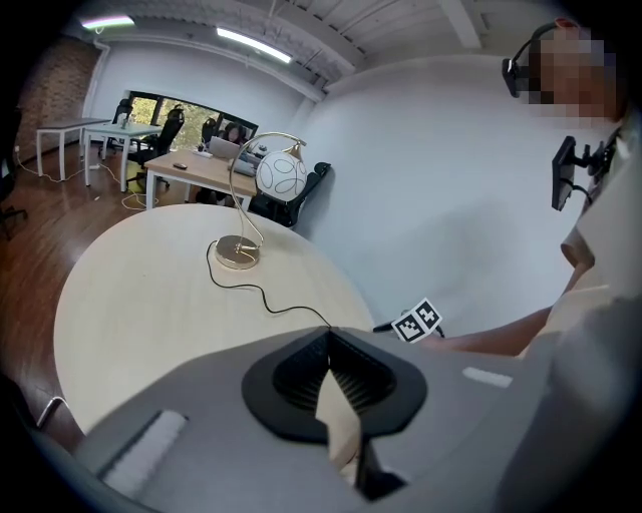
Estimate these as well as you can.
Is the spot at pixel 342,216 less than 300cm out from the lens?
yep
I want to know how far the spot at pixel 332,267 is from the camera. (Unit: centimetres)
It's roughly 75.7cm from the lens.
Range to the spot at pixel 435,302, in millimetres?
It's about 657mm away.
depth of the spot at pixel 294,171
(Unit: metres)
Its depth is about 0.332m.
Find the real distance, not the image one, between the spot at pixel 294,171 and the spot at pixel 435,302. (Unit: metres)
The distance is about 0.849m.
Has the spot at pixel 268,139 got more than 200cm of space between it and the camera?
yep
